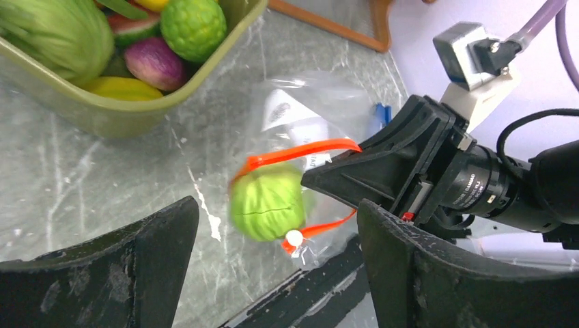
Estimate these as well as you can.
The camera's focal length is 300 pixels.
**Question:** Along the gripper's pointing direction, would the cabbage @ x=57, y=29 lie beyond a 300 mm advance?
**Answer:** no

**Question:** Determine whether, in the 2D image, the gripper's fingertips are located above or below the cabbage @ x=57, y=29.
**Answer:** The gripper's fingertips appear below the cabbage @ x=57, y=29 in the 2D image.

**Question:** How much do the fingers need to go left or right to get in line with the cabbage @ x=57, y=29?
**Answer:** 20.0 cm left or so.

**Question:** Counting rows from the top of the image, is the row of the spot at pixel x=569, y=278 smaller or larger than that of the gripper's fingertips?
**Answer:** The row number is larger for the spot at pixel x=569, y=278.

